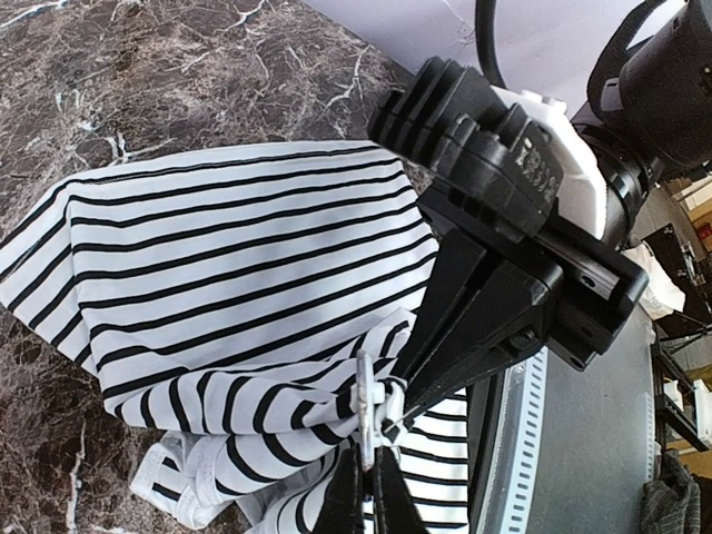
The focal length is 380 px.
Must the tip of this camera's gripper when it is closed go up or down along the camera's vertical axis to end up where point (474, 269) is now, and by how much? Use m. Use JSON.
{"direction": "up", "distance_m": 0.052}

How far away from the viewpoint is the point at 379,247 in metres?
0.332

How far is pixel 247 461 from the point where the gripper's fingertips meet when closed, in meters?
0.075

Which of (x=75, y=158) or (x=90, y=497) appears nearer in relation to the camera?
(x=90, y=497)

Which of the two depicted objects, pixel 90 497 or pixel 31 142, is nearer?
pixel 90 497

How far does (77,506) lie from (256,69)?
40.4cm

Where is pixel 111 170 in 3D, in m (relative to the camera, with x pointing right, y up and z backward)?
(-0.172, 0.068, -0.233)

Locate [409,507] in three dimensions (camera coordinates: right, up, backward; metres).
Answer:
(0.012, -0.048, -0.065)

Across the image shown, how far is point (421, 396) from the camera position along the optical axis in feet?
0.455

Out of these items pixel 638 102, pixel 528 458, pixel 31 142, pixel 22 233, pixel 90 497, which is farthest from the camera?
pixel 528 458

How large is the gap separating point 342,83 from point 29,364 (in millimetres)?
411

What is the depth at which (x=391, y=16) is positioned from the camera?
497 millimetres

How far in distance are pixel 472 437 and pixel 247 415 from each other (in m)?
0.229

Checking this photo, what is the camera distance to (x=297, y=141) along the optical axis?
34.1cm

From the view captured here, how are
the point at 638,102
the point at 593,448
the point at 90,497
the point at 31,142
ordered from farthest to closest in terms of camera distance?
the point at 593,448 → the point at 31,142 → the point at 90,497 → the point at 638,102

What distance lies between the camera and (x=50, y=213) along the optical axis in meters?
0.200

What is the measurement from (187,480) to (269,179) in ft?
0.754

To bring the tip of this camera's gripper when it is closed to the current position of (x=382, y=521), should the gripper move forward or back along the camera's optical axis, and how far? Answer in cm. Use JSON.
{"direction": "back", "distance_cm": 3.0}

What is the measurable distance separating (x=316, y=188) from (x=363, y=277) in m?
0.086

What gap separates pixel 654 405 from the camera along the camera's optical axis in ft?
1.719

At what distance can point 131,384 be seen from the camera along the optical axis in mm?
177

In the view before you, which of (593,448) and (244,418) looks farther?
(593,448)

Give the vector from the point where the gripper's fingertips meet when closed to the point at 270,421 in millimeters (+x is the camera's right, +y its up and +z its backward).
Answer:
(-34, -8, -50)

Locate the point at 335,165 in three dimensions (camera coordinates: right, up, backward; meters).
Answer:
(-0.014, 0.093, -0.347)

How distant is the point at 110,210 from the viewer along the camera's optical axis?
224 millimetres

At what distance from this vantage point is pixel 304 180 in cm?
32.1

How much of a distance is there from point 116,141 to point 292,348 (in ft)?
0.681
